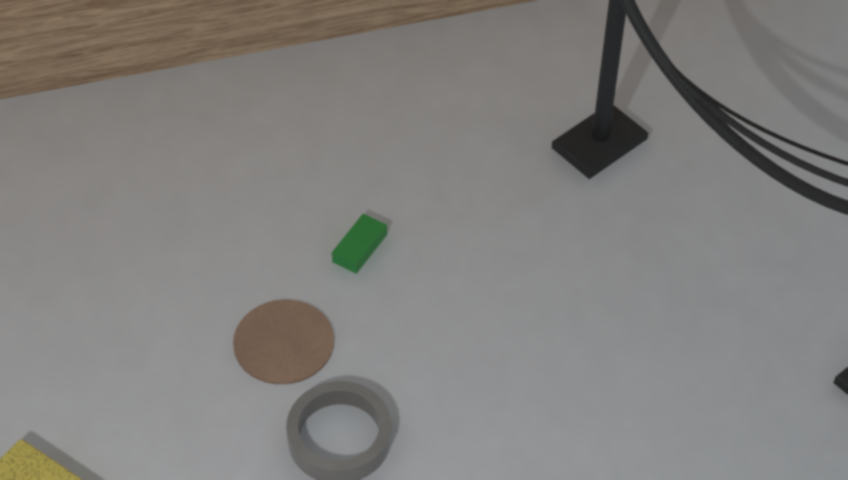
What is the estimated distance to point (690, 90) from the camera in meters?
1.64

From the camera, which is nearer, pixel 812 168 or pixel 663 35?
pixel 812 168

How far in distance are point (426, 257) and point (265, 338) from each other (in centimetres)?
19.0

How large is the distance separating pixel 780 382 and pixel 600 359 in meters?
0.17

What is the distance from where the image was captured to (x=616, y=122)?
183.2cm

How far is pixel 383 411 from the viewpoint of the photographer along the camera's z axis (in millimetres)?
1592

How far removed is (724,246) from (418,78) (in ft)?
1.30

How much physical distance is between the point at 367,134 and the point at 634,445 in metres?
0.47

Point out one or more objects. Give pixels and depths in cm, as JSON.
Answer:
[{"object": "coaster", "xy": [283, 342], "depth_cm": 166.4}]

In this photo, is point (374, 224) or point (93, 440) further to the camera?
point (374, 224)

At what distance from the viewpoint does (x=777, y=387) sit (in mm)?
1640

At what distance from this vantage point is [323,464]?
155.6 cm

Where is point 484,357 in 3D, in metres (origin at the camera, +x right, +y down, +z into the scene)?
(0.059, 0.115, 1.660)

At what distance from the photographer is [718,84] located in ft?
6.20

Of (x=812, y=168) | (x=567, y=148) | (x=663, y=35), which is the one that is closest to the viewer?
(x=812, y=168)

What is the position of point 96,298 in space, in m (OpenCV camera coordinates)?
(-0.329, 0.059, 1.701)

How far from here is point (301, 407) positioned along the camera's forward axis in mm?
1594

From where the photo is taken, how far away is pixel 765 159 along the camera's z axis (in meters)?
1.61
